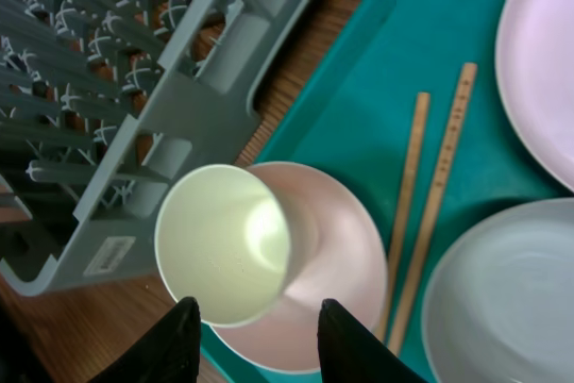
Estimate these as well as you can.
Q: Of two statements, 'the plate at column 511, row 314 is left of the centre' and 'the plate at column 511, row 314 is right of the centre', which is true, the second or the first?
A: the second
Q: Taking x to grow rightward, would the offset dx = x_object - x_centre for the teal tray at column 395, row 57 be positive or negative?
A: positive
